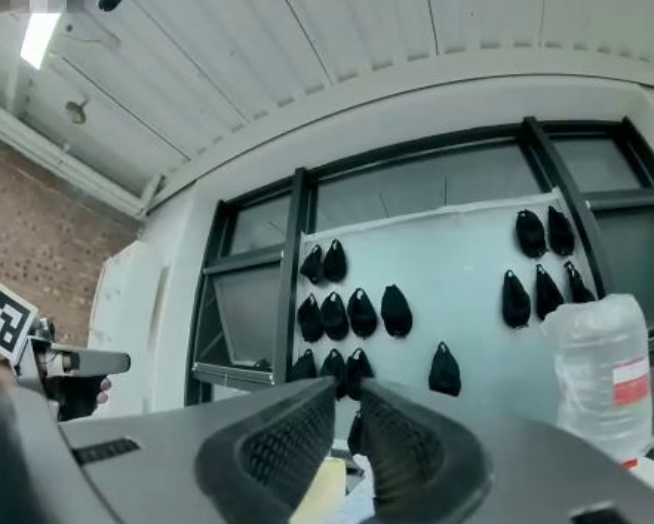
depth at pixel [447, 357]: 0.87 metres
estimated depth of pixel [180, 364]: 1.49 metres
closer to camera (pixel [340, 190] vs pixel [211, 221]): Pixel [340, 190]
pixel [390, 94] to pixel [340, 190] dist: 0.77 metres
true distance pixel [211, 221] to pixel [389, 66]: 1.94 metres
sensor-to-pixel [390, 94] distance: 1.19 metres
